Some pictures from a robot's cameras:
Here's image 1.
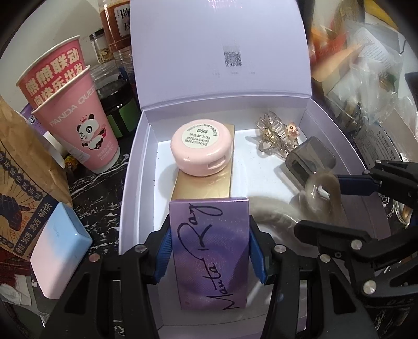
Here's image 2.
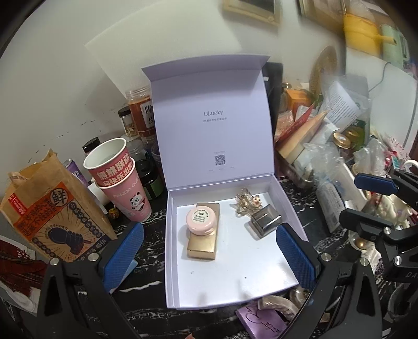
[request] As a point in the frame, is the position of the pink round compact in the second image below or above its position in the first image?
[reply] Below
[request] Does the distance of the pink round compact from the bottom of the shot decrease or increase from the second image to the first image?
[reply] Increase
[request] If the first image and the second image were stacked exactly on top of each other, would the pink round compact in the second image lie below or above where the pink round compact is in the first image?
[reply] Below
